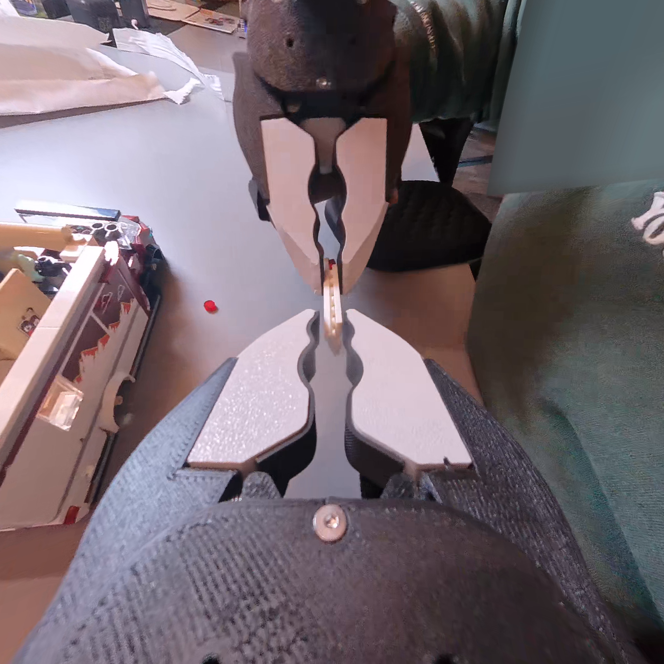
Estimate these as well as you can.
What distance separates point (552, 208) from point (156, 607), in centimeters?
About 25.3 cm apart.

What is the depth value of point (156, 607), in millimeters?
Somewhere near 40 mm.

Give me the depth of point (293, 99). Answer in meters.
It's about 0.141 m away.

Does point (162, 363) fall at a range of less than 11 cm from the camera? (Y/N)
N

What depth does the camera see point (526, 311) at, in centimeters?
About 18.6 cm.

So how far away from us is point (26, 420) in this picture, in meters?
It's roughly 0.096 m from the lens.

